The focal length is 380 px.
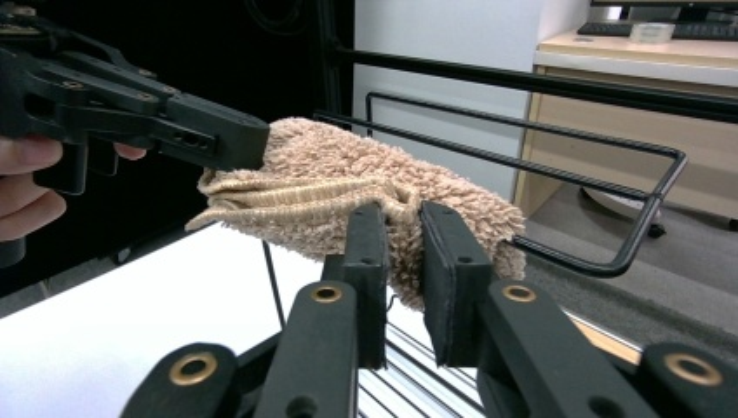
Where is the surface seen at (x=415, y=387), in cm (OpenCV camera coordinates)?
(4.5, 17.1, 36.0)

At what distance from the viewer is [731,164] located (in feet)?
3.317

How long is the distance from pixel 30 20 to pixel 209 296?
37.0 centimetres

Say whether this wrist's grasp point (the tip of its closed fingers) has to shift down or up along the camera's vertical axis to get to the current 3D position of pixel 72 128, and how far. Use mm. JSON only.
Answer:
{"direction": "up", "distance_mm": 34}

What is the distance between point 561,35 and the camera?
1.256 metres

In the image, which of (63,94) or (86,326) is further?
(86,326)

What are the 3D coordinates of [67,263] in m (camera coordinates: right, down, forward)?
(-1.111, 0.204, 1.384)

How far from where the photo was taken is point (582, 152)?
1.264m

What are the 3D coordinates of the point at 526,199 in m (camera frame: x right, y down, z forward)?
(0.643, -0.037, 1.534)

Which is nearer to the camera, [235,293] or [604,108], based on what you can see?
[235,293]

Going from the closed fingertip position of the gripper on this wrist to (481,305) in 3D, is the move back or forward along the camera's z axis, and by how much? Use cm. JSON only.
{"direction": "back", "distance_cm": 4.0}

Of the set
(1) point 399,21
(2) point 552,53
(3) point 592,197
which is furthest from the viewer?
(3) point 592,197

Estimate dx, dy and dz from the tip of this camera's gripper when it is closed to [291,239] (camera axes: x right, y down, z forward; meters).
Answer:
(-0.037, 0.005, 0.029)

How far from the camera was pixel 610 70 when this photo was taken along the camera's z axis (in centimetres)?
105.8

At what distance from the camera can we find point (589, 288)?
4.217 feet

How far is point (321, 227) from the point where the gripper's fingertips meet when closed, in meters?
0.032

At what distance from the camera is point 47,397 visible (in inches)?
14.43

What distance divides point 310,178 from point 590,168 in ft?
4.477

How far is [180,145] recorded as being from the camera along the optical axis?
0.151 m

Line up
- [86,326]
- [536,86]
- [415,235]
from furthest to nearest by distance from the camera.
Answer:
1. [536,86]
2. [86,326]
3. [415,235]

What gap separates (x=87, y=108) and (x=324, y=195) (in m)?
0.088

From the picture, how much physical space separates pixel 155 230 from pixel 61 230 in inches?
12.57

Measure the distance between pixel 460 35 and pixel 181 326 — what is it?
1.282 m

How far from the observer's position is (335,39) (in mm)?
1391

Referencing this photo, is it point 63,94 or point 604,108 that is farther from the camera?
point 604,108

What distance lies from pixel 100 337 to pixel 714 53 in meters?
1.407

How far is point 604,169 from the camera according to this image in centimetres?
123.7
